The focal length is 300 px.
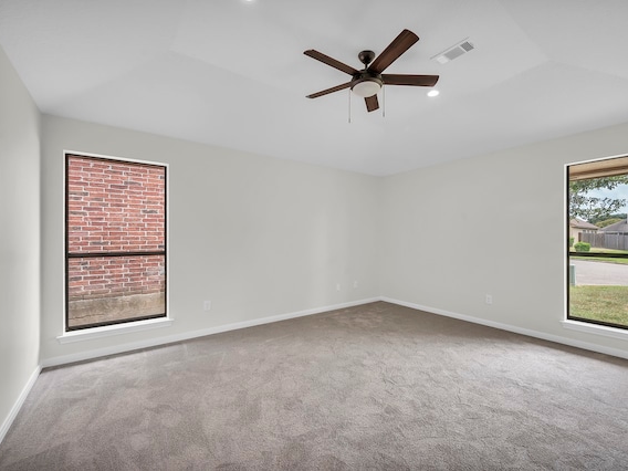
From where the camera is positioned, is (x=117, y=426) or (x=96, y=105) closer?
(x=117, y=426)

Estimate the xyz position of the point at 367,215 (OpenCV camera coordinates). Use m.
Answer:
(1.06, -0.40, 5.82)

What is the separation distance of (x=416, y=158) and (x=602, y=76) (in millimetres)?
2476

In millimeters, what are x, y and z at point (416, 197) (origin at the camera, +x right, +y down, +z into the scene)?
(1827, -675, 5282)

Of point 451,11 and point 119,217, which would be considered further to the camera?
point 119,217

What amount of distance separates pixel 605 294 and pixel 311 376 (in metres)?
3.63

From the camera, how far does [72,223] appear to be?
3.58 m

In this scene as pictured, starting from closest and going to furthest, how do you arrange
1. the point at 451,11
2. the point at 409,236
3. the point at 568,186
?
the point at 451,11 < the point at 568,186 < the point at 409,236

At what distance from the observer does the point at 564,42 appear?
2.16m

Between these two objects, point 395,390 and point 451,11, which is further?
point 395,390

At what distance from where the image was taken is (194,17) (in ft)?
6.86

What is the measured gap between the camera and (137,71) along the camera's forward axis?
2641 millimetres

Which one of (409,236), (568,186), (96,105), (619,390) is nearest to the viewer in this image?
(619,390)

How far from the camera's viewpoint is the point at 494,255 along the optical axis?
4.21m

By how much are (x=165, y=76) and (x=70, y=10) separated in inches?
33.2

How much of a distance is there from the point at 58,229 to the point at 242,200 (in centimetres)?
198

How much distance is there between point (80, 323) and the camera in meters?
3.82

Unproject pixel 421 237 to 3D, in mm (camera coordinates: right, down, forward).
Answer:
(1892, 30, 5188)

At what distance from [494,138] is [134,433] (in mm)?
4701

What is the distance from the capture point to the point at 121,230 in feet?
13.0

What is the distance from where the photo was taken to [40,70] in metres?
2.44

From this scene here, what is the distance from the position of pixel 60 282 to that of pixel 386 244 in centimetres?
477

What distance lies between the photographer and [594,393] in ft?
7.89
